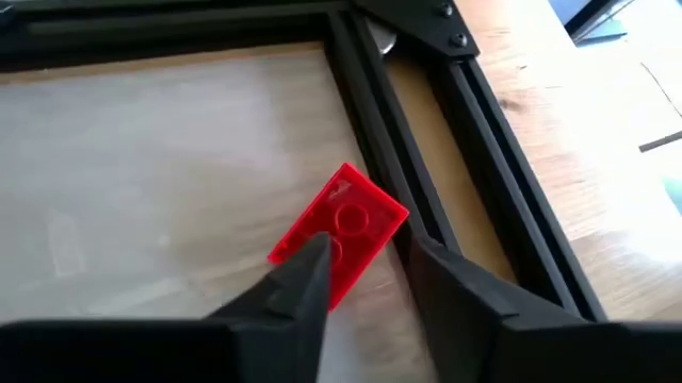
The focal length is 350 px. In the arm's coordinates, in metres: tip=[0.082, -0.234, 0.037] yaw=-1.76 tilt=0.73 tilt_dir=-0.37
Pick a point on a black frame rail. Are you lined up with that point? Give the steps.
Black frame rail: at (394, 137)
Where the gripper would land if lowered vertically: (358, 258)
Gap right in the picture: about 0.024 m
Gap up in the picture: about 0.065 m
Picture right, in the arm's axes = (cos(yaw), sin(yaw)) = (cos(-1.76), sin(-1.76)) = (-0.188, -0.982)
Picture up, in the arm's axes = (-sin(yaw), cos(yaw)) = (0.982, -0.188)
Move = gap right * picture right + gap up * picture up = 0.024 * (-0.188, -0.982) + 0.065 * (0.982, -0.188) = (0.059, -0.036) m
New position = tip + move = (0.082, -0.234) + (0.059, -0.036) = (0.141, -0.270) m
Length of the move = sqrt(0.059^2 + (-0.036)^2) = 0.069 m
Lined up (within 0.02 m)? 0.069 >= 0.02, so no
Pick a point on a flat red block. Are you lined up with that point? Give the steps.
Flat red block: at (339, 230)
Where the gripper would land if lowered vertically: (358, 258)
Gap right in the picture: about -0.007 m
Gap up in the picture: about 0.011 m
Picture right, in the arm's axes = (cos(yaw), sin(yaw)) = (cos(-1.76), sin(-1.76)) = (-0.188, -0.982)
Picture up, in the arm's axes = (-sin(yaw), cos(yaw)) = (0.982, -0.188)
Move = gap right * picture right + gap up * picture up = -0.007 * (-0.188, -0.982) + 0.011 * (0.982, -0.188) = (0.012, 0.005) m
New position = tip + move = (0.082, -0.234) + (0.012, 0.005) = (0.094, -0.229) m
Length of the move = sqrt(0.012^2 + 0.005^2) = 0.013 m
Lined up (within 0.02 m)? 0.013 < 0.02, so yes
